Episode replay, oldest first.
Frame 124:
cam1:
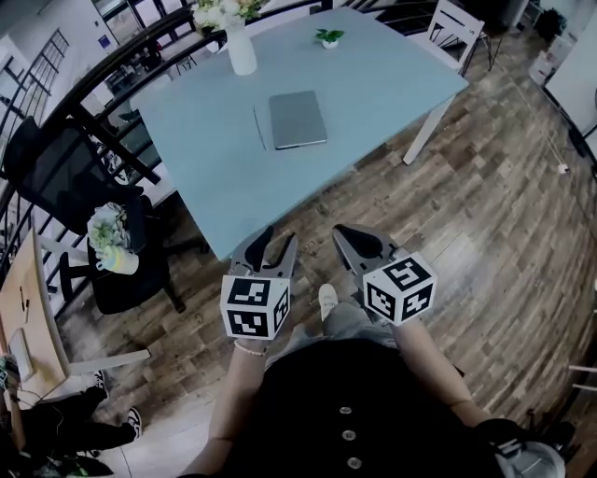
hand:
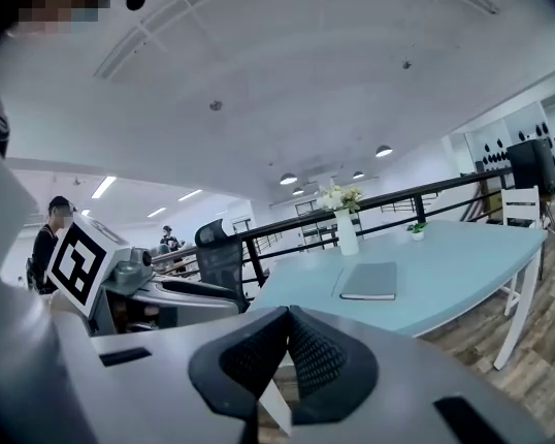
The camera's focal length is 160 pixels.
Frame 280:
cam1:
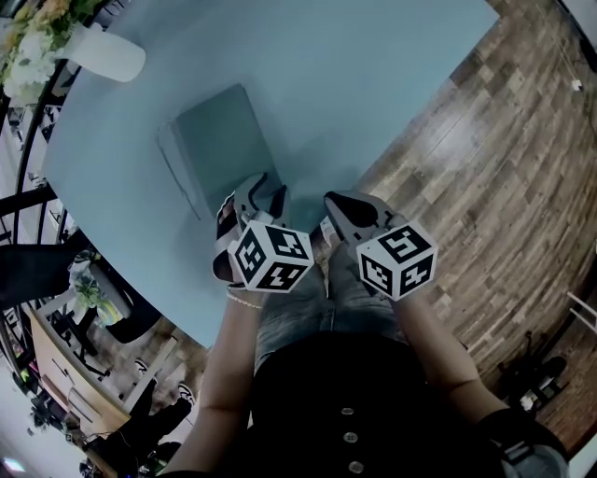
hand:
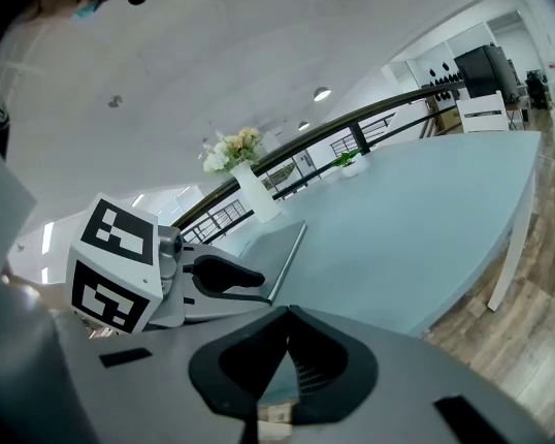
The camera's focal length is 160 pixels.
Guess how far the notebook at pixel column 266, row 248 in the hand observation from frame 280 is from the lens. 0.33 m.
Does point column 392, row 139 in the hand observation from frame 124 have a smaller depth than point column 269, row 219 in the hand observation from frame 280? Nope.
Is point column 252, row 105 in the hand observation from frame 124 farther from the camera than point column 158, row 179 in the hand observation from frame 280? Nope.
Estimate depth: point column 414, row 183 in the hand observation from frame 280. 0.24 m.
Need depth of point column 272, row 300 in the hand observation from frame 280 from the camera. 0.19 m.
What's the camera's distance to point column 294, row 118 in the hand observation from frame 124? 3.29 m.
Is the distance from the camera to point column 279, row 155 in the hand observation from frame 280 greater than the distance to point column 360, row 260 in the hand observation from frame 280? Yep.
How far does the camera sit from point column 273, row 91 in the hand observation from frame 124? 2.37 m.
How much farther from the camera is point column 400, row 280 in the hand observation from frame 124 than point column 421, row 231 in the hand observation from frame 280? 0.22 m.
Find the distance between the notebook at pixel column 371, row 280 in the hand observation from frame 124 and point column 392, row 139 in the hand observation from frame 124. 5.71 m.
